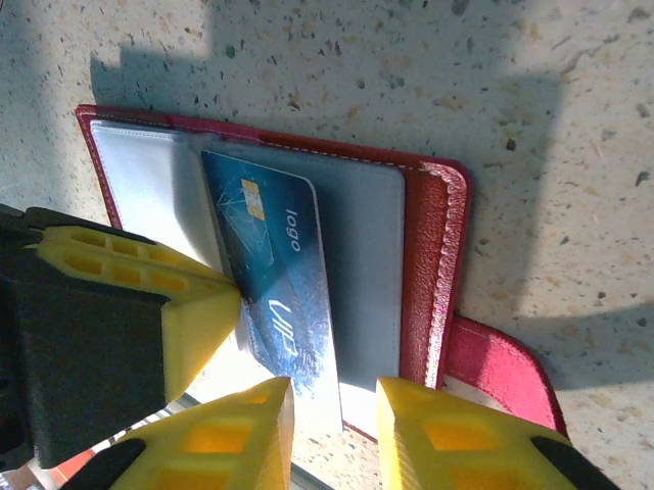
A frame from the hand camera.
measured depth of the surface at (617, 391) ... 8.7cm.
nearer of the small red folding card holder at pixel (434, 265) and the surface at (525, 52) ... The surface at (525, 52).
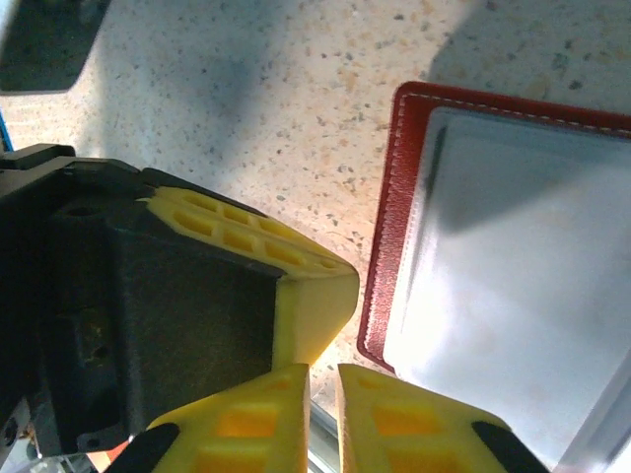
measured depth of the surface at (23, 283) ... 7.2cm.
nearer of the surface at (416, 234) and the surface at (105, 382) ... The surface at (105, 382).
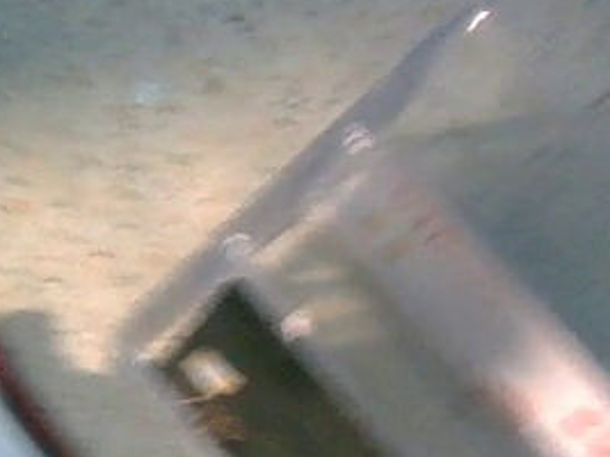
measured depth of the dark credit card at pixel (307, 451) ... 19.9cm.
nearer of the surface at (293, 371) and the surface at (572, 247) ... The surface at (293, 371).
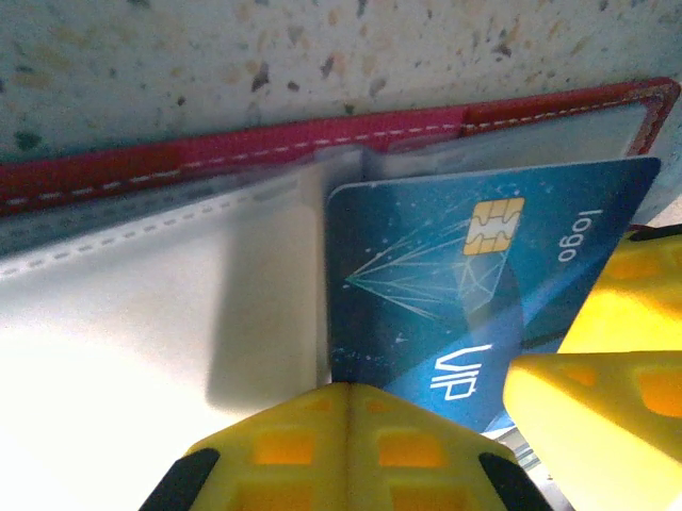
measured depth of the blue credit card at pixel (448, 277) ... 7.5cm.
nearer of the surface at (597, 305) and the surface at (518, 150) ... The surface at (518, 150).
